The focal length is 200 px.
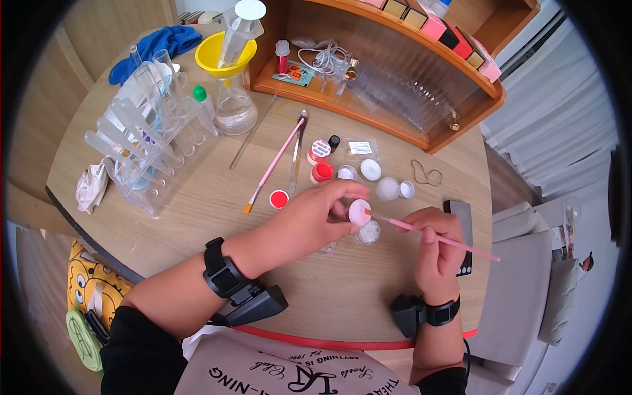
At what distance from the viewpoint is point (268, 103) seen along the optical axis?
29.9 centimetres

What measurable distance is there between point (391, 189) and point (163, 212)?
33.2 cm

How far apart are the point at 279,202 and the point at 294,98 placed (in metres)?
0.178

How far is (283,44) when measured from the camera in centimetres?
24.2

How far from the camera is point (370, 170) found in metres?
0.296

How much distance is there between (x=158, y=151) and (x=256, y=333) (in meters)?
0.252

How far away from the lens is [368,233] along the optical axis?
0.263m

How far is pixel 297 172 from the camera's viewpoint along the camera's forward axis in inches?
11.00

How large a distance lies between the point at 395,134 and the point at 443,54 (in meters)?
0.174

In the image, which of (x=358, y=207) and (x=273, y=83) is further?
(x=273, y=83)

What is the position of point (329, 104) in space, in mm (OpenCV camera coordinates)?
(23, -147, 299)

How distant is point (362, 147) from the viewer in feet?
1.016

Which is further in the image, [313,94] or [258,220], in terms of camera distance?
[313,94]

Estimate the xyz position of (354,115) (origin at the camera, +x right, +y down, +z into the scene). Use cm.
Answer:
(6.3, -13.2, 30.8)

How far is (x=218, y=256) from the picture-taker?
6.87 inches

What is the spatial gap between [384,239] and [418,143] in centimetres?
18.6

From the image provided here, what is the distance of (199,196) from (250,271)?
137mm

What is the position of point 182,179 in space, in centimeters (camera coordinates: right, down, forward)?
(-18.7, -2.4, 24.1)

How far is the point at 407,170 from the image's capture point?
1.046 ft

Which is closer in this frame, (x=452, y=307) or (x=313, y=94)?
(x=452, y=307)

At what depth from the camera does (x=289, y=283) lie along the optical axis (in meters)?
0.239
